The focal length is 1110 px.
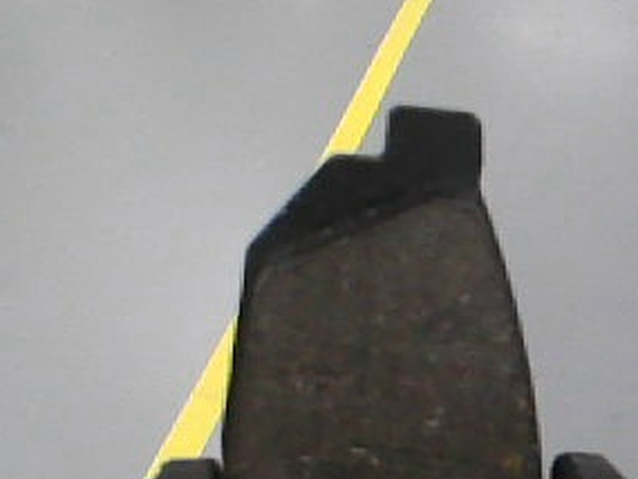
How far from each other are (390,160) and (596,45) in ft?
7.28

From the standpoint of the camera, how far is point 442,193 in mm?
143

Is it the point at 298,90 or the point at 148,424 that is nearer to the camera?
the point at 148,424

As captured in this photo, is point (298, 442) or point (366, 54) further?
point (366, 54)

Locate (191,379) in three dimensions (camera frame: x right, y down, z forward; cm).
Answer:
(-17.6, 19.5, 154.4)

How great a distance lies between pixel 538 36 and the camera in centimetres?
229.3

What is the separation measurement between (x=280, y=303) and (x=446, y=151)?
0.03 metres

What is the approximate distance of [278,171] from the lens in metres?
1.93

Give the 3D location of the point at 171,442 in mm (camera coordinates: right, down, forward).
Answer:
(-193, 267, 1461)

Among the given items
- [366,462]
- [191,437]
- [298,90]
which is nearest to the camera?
[366,462]

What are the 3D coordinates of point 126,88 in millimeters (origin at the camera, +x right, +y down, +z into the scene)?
(-365, -287, 2145)

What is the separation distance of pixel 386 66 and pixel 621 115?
0.47m

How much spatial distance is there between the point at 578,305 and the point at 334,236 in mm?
1563

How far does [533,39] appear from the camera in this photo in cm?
228.5

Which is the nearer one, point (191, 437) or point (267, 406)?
point (267, 406)

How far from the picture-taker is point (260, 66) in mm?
2205

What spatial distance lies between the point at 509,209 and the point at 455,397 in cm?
173.7

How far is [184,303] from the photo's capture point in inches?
65.73

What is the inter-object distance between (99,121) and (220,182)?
302mm

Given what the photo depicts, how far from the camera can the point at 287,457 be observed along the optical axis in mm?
122

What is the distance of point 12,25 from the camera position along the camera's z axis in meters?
2.35

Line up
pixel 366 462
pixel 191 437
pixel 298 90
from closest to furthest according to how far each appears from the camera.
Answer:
pixel 366 462 < pixel 191 437 < pixel 298 90

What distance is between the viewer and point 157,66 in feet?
7.25
